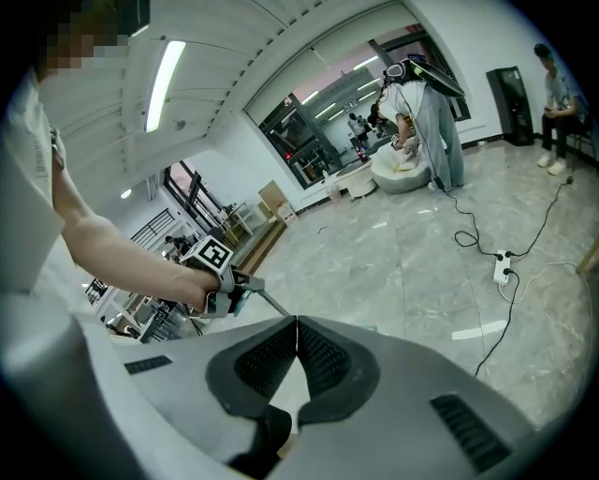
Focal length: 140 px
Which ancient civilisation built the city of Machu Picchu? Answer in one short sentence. Machu Picchu was built by the Inca civilisation.
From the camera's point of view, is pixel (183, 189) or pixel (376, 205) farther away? pixel (183, 189)
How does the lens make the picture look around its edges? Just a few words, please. Curved like a fisheye, with dark corners
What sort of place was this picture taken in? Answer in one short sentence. It was taken in a large indoor room with white walls and a shiny tiled floor.
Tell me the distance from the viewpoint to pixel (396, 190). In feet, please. 4.7 feet
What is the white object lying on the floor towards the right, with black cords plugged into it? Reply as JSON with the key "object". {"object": "power strip"}
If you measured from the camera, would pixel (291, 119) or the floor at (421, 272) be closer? the floor at (421, 272)
